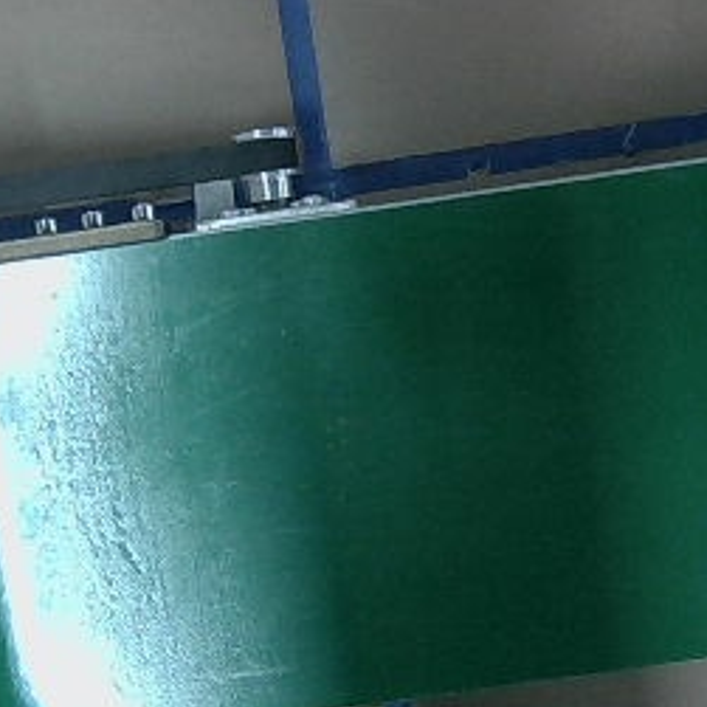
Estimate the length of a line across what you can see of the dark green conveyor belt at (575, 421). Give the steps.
Actual span ≈ 14.7 cm
Edges: (542, 187), (611, 669)
Apparent span = √((611 − 542)² + (669 − 187)²) = 487 px
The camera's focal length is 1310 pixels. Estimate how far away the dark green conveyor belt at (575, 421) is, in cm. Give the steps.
Depth = focal length × actual span / apparent span = 1310 × 14.7 / 487 = 39.5 cm
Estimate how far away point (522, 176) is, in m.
0.44
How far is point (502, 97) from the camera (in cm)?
43.7
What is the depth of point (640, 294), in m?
0.38
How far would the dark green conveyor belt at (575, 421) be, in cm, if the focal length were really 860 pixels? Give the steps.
Depth = focal length × actual span / apparent span = 860 × 14.7 / 487 = 26.0 cm
